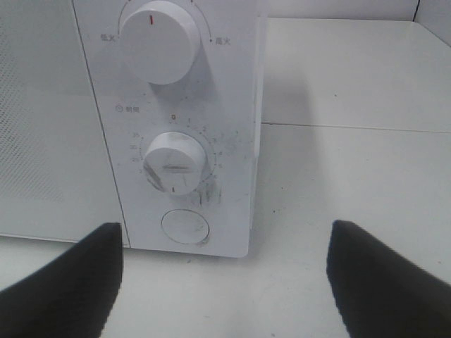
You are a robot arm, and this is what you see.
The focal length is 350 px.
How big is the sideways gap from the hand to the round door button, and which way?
Left 0.027m.
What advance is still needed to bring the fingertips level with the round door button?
0.121m.
